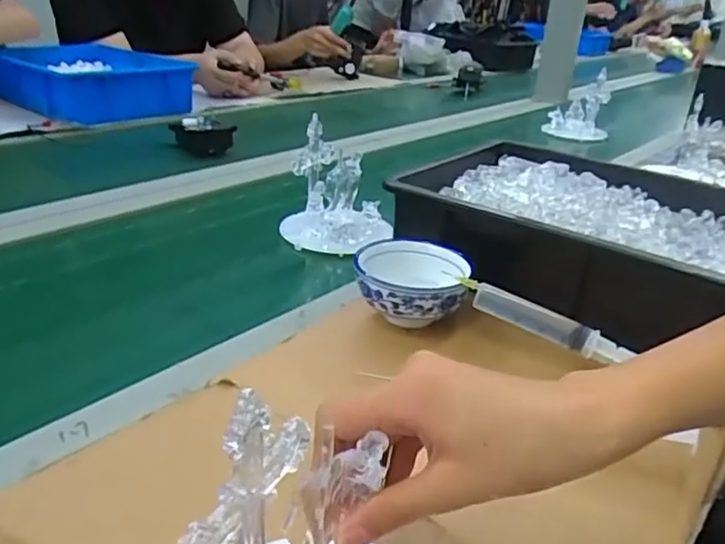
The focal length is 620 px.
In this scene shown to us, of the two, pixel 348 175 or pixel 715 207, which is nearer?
pixel 715 207

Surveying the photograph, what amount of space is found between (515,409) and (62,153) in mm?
1026

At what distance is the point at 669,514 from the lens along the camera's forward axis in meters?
0.35

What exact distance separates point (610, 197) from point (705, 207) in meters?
0.09

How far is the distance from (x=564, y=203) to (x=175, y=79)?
36.67 inches

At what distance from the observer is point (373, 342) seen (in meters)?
0.50

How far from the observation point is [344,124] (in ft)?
5.32

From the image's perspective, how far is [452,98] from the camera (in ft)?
6.31

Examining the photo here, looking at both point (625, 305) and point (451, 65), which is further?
point (451, 65)

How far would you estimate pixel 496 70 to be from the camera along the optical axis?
2.31 m

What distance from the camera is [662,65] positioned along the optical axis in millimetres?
2389

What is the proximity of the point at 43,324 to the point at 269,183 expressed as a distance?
44.9cm

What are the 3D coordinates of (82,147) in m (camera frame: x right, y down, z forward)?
(-0.484, -0.216, 1.076)

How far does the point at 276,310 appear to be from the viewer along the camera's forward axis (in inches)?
22.99

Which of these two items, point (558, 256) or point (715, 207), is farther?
point (715, 207)

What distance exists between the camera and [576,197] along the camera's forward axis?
2.244 ft

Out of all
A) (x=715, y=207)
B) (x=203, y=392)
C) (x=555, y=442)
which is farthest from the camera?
(x=715, y=207)

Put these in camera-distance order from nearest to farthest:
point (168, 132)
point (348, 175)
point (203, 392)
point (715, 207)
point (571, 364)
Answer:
point (203, 392)
point (571, 364)
point (715, 207)
point (348, 175)
point (168, 132)

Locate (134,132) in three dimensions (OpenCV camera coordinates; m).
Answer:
(-0.396, -0.243, 1.083)

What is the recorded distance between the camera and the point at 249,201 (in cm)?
84.2

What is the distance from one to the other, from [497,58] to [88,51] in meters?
1.41

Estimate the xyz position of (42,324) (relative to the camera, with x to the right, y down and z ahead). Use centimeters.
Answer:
(-26.5, 4.4, 51.6)

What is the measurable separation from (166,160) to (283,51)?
3.324ft
